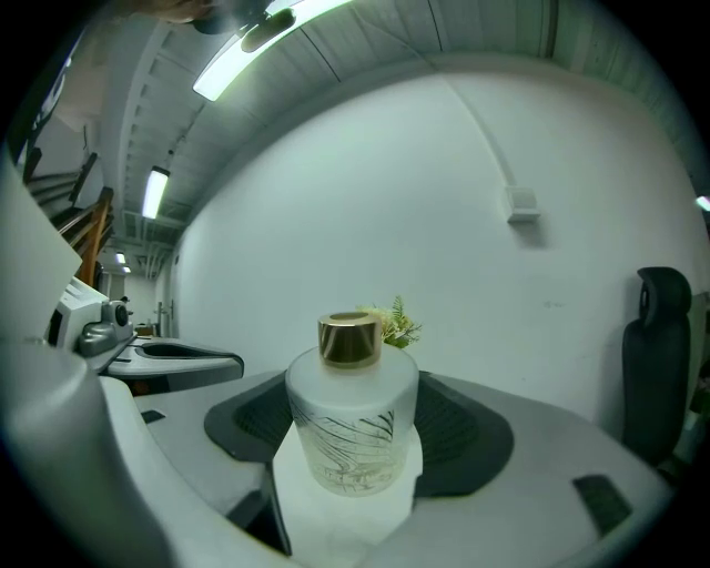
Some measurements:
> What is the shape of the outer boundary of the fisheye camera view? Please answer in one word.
Circular
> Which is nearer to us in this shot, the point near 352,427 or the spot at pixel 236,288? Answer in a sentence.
Between the spot at pixel 236,288 and the point near 352,427, the nearer to the camera turns out to be the point near 352,427.
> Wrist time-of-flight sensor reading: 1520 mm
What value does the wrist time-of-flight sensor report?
The wrist time-of-flight sensor reports 1520 mm.
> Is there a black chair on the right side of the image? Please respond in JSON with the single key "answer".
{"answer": "yes"}
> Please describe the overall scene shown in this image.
A frosted glass bottle with a shiny gold-coloured collar stands on a light surface in the foreground, with small yellowish flowers and green leaves visible behind it. Behind them is a plain white wall with a small white box mounted on it, and a black chair stands to the right. Bright lights hang from the ceiling, and other equipment can be seen on the left.
